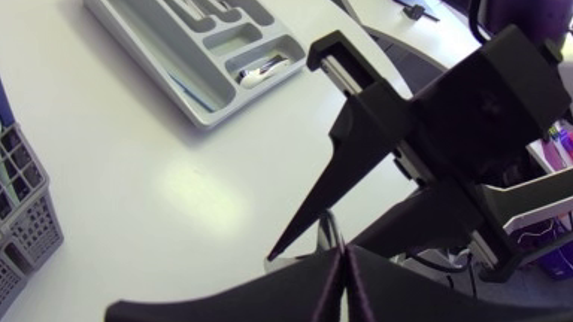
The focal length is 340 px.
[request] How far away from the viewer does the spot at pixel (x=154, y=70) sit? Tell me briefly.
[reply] Around 398 mm.
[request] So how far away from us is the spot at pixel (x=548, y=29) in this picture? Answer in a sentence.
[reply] Its depth is about 124 mm.
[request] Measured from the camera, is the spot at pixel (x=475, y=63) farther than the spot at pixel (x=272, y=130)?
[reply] No
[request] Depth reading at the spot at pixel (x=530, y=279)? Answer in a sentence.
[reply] It's 1884 mm away.
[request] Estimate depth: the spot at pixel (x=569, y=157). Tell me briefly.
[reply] Somewhere near 1470 mm.
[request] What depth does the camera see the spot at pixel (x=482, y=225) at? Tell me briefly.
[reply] About 147 mm.
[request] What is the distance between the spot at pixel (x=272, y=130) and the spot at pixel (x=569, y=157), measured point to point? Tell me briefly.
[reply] Estimated: 1922 mm.
